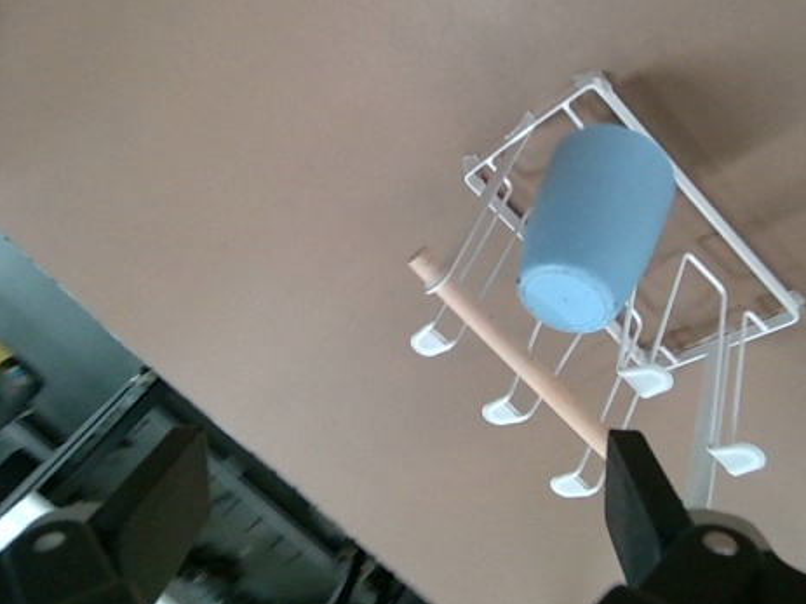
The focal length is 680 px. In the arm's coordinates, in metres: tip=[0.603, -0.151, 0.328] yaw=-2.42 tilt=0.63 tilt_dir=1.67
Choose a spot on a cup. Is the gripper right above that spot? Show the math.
Cup: at (592, 230)
Where the gripper would land: (636, 39)
Error right in the picture ≈ 0.008 m, ignoring height (the point only appears left of the landing spot because of the viewpoint)
Error up in the picture ≈ -0.054 m
Picture right, in the arm's axes = (cos(yaw), sin(yaw)) = (cos(-2.42), sin(-2.42)) = (-0.751, -0.661)
Picture up, in the arm's axes = (-sin(yaw), cos(yaw)) = (0.661, -0.751)
Move = error right × picture right + error up × picture up = 0.008 × (-0.751, -0.661) + (-0.054) × (0.661, -0.751) = (-0.042, 0.035) m
Goal = tip + move = (0.603, -0.151) + (-0.042, 0.035) = (0.561, -0.116) m
Distance to move = √((-0.042)² + 0.035²) = 0.055 m
Lined up (within 0.02 m)? 0.055 ≥ 0.02, so no
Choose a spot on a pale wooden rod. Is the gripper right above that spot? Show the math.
Pale wooden rod: at (514, 361)
Where the gripper would land: (636, 39)
Error right in the picture ≈ -0.018 m
Error up in the picture ≈ -0.124 m
Picture right, in the arm's axes = (cos(yaw), sin(yaw)) = (cos(-2.42), sin(-2.42)) = (-0.751, -0.661)
Picture up, in the arm's axes = (-sin(yaw), cos(yaw)) = (0.661, -0.751)
Move = error right × picture right + error up × picture up = -0.018 × (-0.751, -0.661) + (-0.124) × (0.661, -0.751) = (-0.068, 0.105) m
Goal = tip + move = (0.603, -0.151) + (-0.068, 0.105) = (0.535, -0.046) m
Distance to move = √((-0.068)² + 0.105²) = 0.125 m
Lined up (within 0.02 m)? 0.125 ≥ 0.02, so no
